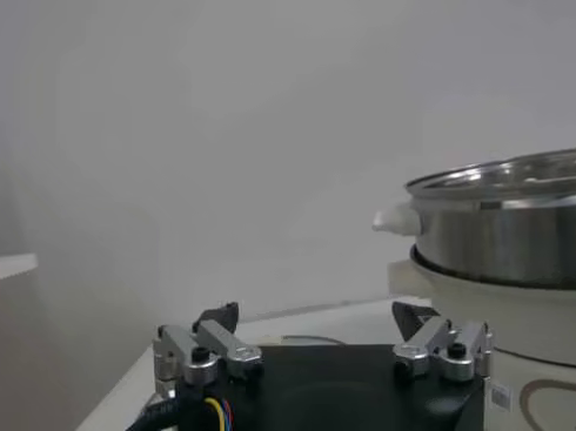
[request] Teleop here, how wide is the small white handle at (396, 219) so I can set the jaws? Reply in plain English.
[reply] About 4.2 cm, judging by the image.
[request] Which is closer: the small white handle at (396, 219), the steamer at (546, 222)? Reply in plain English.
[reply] I'd say the steamer.
